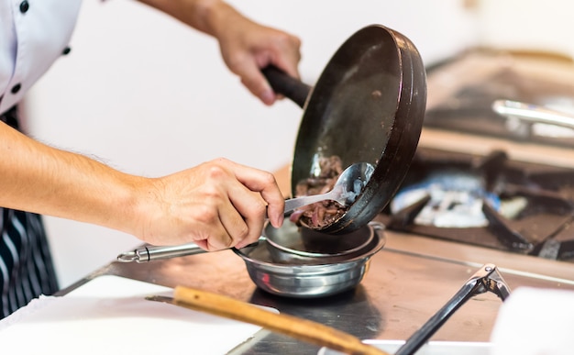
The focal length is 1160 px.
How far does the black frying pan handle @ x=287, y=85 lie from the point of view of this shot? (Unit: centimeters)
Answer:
I'd estimate 141.1 centimetres.
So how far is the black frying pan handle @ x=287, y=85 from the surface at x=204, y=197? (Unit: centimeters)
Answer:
roughly 33.5 centimetres
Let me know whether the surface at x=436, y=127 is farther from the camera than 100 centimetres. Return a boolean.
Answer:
true
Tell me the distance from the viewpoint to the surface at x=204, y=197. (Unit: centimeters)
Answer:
Looks like 111.4 centimetres.
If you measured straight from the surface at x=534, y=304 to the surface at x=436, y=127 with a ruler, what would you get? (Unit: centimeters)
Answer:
Close to 78.7 centimetres.
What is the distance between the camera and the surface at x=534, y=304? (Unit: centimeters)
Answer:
The surface at x=534, y=304 sits about 103.8 centimetres away.
